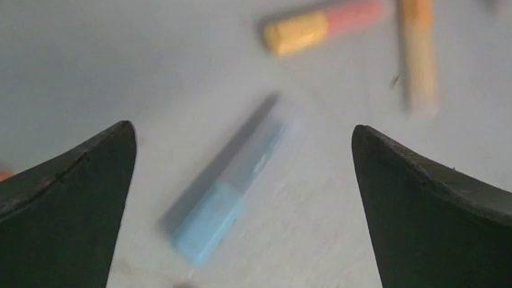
Reading the image line by line, starting at the top like a page of text, which of the orange highlighter at (293, 34) or the blue highlighter at (205, 227) comes earlier?
the orange highlighter

When the orange highlighter at (293, 34) is spotted before the blue highlighter at (205, 227) during a straight side-to-side glance across the photo, toward which side, left or right, is the glance moving?
left

If the arm must grab whichever item is horizontally nearer the left edge of the image, which does it take, the blue highlighter at (205, 227) or the orange highlighter at (293, 34)?
the blue highlighter

